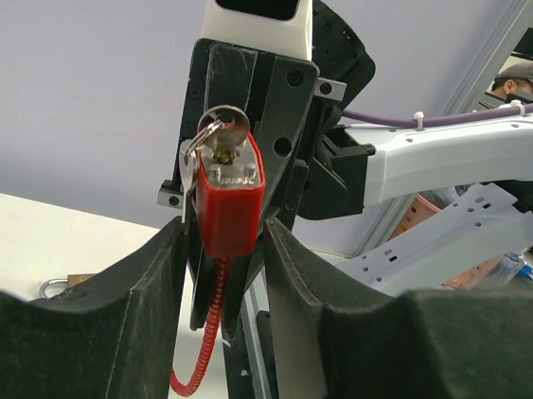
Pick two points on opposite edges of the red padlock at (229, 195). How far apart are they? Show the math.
Real span: about 2.1 cm
Opposite edges: (196, 195), (263, 195)
Span in the image = 263 - 196 = 67 px
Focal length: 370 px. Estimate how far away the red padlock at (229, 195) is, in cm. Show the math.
Distance = focal length * real span / span in the image = 370 * 2.1 / 67 = 11.6 cm
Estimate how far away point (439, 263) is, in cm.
35.5
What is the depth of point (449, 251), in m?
0.35
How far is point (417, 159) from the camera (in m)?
0.29
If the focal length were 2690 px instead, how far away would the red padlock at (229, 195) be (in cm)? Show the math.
Distance = focal length * real span / span in the image = 2690 * 2.1 / 67 = 84.3 cm
